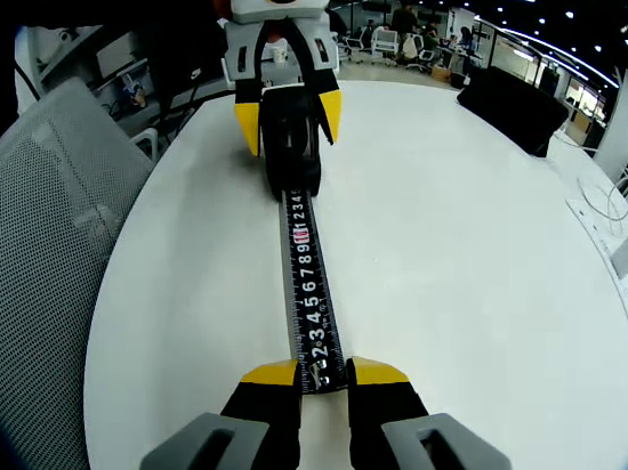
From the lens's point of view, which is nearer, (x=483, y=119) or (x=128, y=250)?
(x=128, y=250)

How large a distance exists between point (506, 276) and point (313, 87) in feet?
0.73

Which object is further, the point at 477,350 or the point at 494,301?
the point at 494,301

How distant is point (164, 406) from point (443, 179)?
1.006 feet

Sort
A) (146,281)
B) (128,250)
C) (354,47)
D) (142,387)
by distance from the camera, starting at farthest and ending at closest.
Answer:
(354,47), (128,250), (146,281), (142,387)

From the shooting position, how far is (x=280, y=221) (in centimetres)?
19.2

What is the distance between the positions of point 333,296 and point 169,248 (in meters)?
0.14

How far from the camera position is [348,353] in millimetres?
125

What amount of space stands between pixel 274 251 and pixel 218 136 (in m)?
0.23

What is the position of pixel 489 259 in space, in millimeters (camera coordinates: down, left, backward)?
(18, -141, -158)

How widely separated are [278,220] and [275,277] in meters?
0.05

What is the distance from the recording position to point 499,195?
20.9 cm

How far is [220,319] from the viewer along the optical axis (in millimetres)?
140

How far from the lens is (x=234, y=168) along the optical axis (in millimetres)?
249

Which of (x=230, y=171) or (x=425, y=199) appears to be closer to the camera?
(x=425, y=199)

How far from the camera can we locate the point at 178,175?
25.4 centimetres

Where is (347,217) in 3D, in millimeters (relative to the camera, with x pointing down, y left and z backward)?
(-14, -27, -192)

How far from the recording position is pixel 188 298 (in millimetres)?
150

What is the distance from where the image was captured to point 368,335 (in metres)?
0.13

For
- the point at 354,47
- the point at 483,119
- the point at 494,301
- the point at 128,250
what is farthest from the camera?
the point at 354,47

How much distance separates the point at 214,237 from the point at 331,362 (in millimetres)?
132

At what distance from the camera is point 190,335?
132mm

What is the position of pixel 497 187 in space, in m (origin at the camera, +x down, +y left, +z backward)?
(-0.058, -0.210, -0.218)
